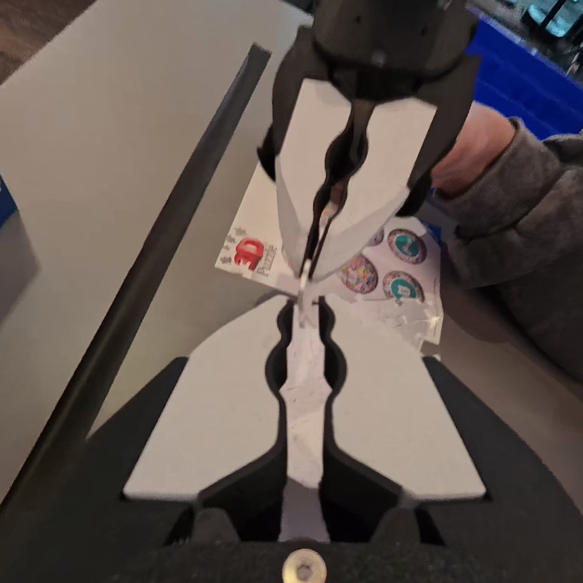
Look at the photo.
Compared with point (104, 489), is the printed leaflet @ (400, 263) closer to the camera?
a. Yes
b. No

b

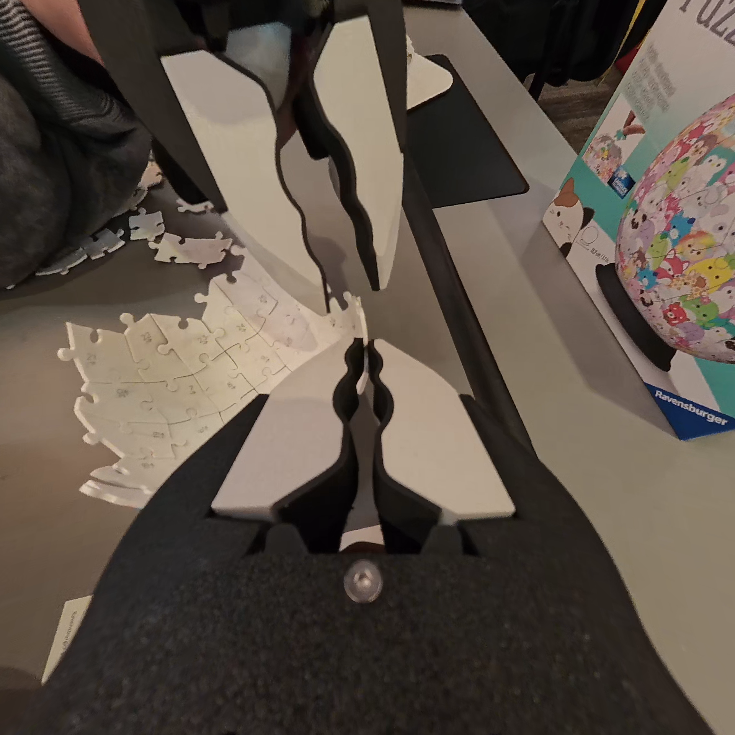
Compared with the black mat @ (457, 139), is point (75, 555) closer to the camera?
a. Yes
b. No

a

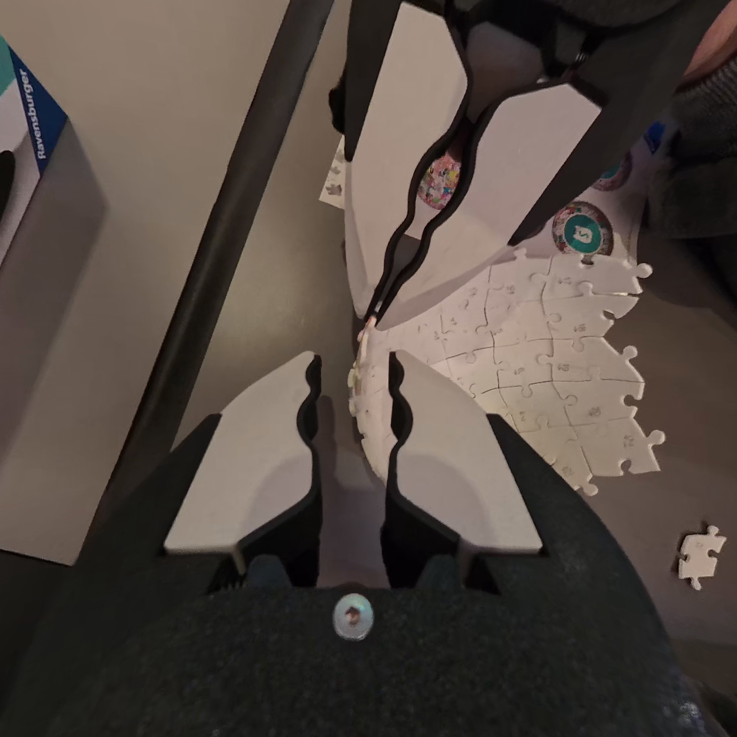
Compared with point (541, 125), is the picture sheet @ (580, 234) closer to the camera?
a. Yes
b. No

b

